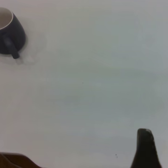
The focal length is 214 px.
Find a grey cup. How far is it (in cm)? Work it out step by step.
Location: (10, 31)
Edges: (12, 12), (12, 55)
Size in pixels = 55 - 12 = 43 px
True size: about 10.4 cm
Depth = focal length * true size / size in pixels = 214 * 10.4 / 43 = 51.8 cm
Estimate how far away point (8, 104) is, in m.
0.506
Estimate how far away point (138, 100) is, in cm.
51.6
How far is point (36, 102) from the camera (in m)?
0.508
